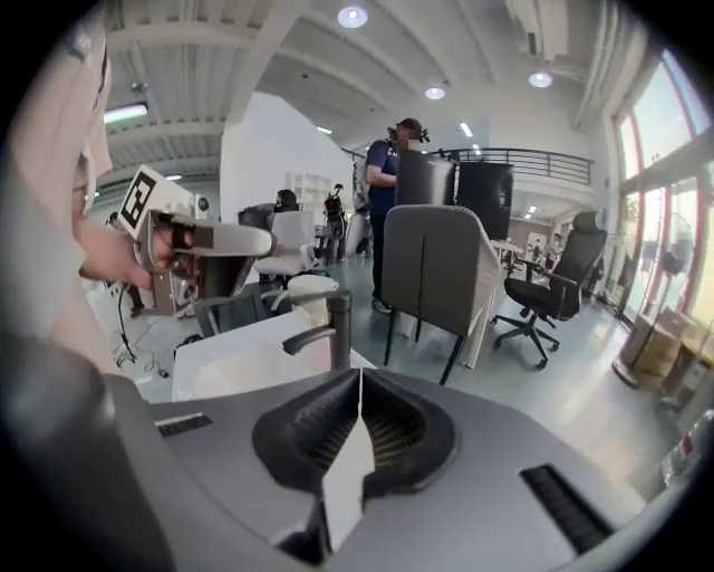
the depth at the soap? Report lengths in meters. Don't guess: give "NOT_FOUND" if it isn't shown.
NOT_FOUND
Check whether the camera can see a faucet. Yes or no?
yes
